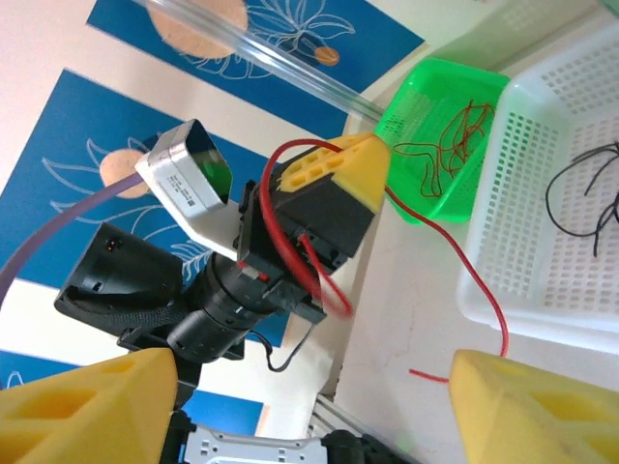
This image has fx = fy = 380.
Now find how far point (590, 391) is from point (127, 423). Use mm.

88 millimetres

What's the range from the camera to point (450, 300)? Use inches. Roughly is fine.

25 inches

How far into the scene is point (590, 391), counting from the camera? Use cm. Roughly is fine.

7 centimetres

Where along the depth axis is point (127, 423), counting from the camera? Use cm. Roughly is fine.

7 centimetres

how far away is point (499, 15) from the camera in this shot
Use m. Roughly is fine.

0.66 metres

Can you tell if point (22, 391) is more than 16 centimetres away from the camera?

No

